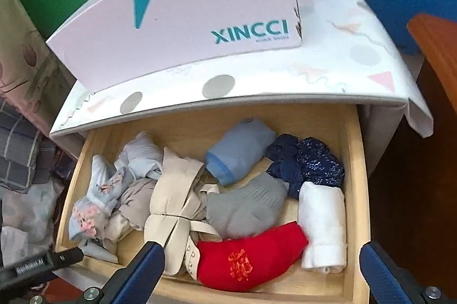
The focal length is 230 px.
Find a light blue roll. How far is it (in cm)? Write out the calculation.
Location: (236, 150)
Endpoints: (224, 134), (254, 165)
Span in pixels = √((254 - 224)² + (165 - 134)²) = 43 px
Physical span ≈ 5.7 cm
Distance = focal length × physical span / span in pixels = 230 × 5.7 / 43 = 30.5 cm
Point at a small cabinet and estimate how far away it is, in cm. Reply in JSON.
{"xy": [338, 71], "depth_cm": 18.1}
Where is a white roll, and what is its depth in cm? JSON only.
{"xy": [321, 225], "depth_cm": 22.9}
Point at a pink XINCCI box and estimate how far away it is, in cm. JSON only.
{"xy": [195, 14], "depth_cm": 16.4}
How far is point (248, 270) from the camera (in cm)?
21.1
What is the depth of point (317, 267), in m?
0.219
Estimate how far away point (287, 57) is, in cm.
19.7
